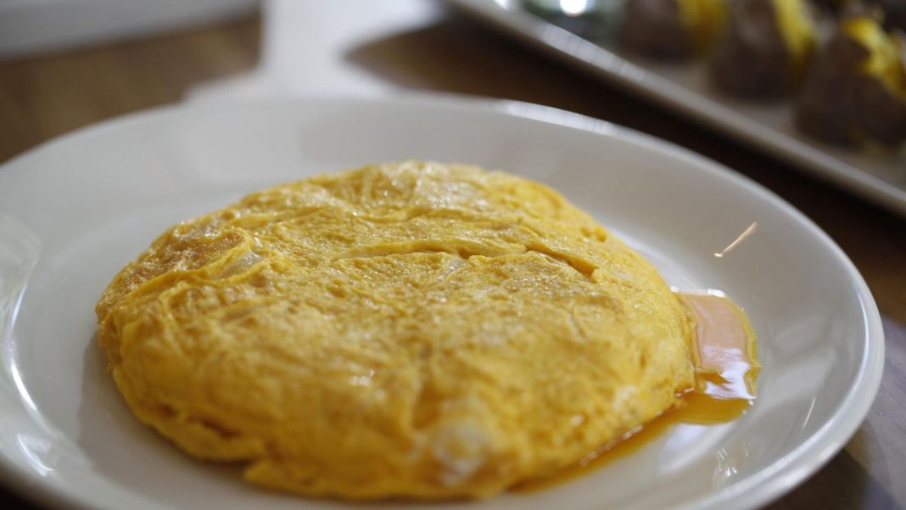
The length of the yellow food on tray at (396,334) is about 0.155 metres.
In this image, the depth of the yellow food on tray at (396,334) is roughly 0.339 metres.
